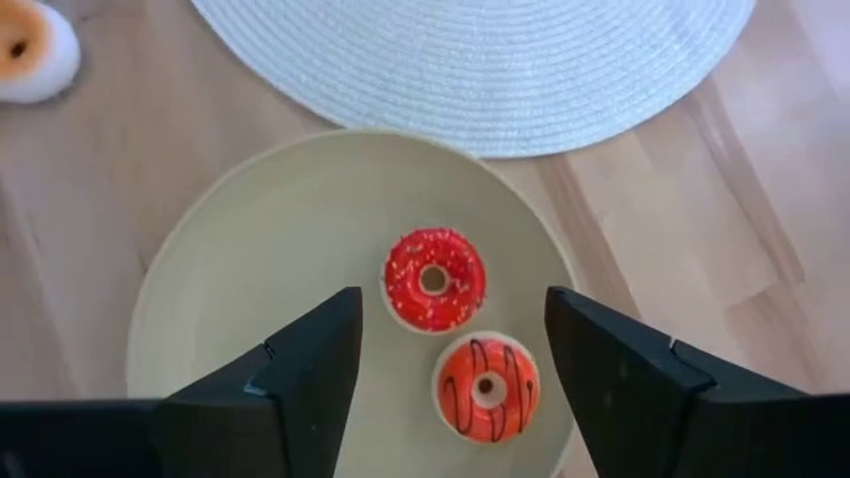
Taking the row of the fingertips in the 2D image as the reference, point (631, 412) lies below it.
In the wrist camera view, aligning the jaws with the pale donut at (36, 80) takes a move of 18.8 centimeters to the left and 5.4 centimeters up.
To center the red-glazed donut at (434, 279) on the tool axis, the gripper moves 0.5 centimeters to the left and 3.0 centimeters down.
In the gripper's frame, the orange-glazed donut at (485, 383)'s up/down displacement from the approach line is 6.9 centimeters down.
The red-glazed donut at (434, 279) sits 8.6 centimeters from the gripper's fingertips.
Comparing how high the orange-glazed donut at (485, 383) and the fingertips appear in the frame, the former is lower.
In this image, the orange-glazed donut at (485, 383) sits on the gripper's right.
